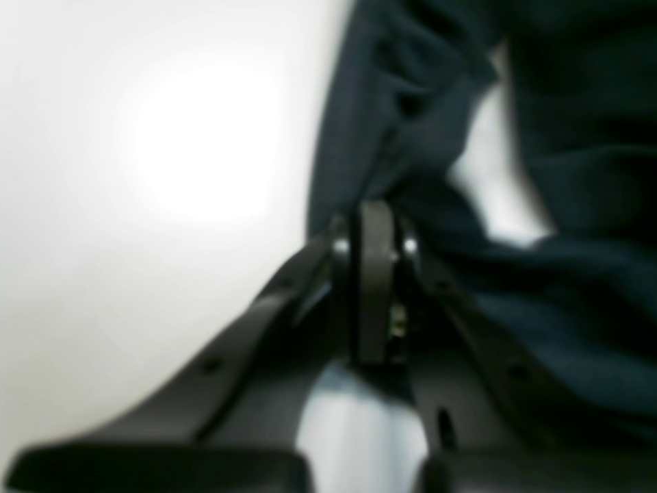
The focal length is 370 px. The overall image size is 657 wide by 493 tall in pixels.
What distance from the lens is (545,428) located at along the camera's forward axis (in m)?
0.048

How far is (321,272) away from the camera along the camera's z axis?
90mm

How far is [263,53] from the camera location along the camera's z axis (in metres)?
0.134

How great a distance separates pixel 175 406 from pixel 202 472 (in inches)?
0.79

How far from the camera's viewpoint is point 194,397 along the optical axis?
5.8cm

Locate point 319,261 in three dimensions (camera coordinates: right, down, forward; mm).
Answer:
(-2, 4, 93)

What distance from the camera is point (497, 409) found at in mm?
54

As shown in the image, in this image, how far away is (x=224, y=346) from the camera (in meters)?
0.069

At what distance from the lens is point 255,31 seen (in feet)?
0.442

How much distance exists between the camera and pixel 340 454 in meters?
0.108

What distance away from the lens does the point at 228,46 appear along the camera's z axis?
131mm

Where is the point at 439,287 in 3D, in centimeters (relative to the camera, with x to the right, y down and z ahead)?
(2.6, 0.9, 8.5)

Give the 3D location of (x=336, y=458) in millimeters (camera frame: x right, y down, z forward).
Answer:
(3, 62, 108)
